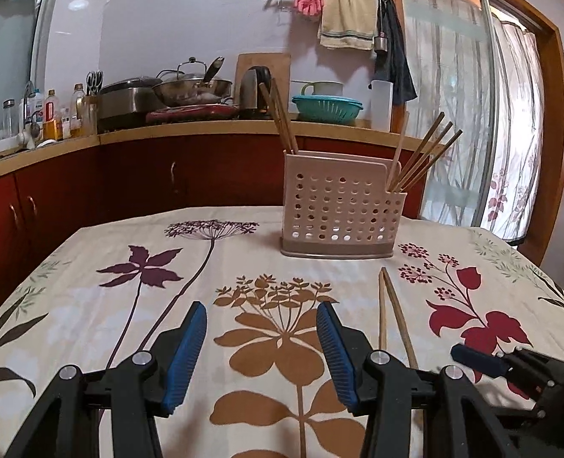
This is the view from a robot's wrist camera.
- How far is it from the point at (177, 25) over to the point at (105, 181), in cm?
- approx. 96.5 cm
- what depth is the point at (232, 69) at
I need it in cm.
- approx. 110.6 cm
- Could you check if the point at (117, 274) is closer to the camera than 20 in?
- yes
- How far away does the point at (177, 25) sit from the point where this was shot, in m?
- approx. 1.012 m
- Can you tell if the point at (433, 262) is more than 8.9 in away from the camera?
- yes
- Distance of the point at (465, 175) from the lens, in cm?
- approx. 130.3 cm
